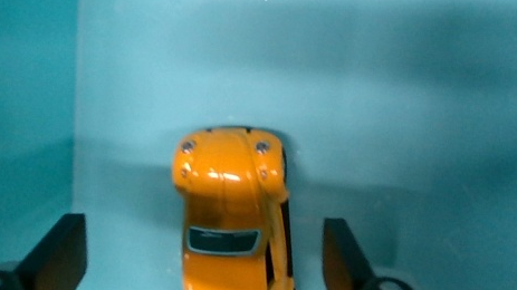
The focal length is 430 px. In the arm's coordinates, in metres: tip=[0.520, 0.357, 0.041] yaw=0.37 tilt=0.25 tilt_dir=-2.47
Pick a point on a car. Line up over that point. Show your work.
Car: pixel (233, 239)
Spot straight below the gripper: (212, 232)
Offset right in the picture ~ 0.009 m
Offset up in the picture ~ -0.002 m
Picture right, in the arm's axes = (cos(yaw), sin(yaw)) = (cos(0.37), sin(0.37)) = (0.932, 0.362)
Picture up, in the arm's axes = (-sin(yaw), cos(yaw)) = (-0.362, 0.932)
Move = offset right * picture right + offset up * picture up = 0.009 * (0.932, 0.362) + (-0.002) * (-0.362, 0.932) = (0.009, 0.001) m
Goal = tip + move = (0.520, 0.357) + (0.009, 0.001) = (0.529, 0.358) m
Distance to move = sqrt(0.009**2 + 0.001**2) = 0.009 m
Lined up before the move (within 0.02 m)? 0.009 < 0.02, so yes
